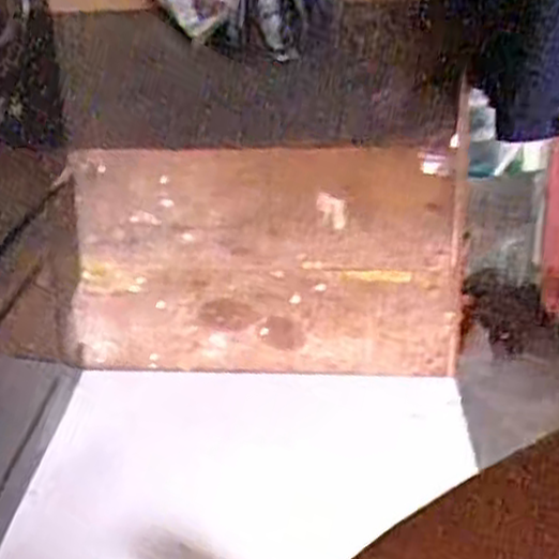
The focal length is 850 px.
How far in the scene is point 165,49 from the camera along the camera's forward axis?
1.11 metres

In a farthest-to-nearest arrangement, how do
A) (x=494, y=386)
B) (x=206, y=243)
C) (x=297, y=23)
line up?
(x=494, y=386) → (x=206, y=243) → (x=297, y=23)

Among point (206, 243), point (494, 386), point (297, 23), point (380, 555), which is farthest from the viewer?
point (494, 386)

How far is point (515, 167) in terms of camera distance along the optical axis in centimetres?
233.9

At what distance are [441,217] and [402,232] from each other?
0.180 ft

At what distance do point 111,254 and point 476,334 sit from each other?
4.657 feet

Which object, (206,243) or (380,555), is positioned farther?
(206,243)

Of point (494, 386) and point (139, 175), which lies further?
point (494, 386)

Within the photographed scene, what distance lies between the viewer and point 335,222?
1.14 meters

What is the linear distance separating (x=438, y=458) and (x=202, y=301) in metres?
0.41

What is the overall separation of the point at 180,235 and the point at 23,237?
227 millimetres

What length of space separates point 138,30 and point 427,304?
0.54 metres

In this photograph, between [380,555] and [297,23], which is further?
[297,23]

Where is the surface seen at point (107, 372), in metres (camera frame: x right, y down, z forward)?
(-0.257, 0.139, 1.265)

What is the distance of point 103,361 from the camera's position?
50.60 inches

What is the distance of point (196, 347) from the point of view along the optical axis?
126.2 cm

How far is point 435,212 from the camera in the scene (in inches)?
44.13

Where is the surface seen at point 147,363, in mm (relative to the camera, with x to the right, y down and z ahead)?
(-199, 127, 1279)

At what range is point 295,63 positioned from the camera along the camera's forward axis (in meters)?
1.08

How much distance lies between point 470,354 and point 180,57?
1.47 m

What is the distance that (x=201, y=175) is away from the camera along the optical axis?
1132mm

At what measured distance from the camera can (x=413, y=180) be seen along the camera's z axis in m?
1.09

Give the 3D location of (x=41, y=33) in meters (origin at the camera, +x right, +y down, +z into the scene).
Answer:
(-0.315, -0.325, 1.099)
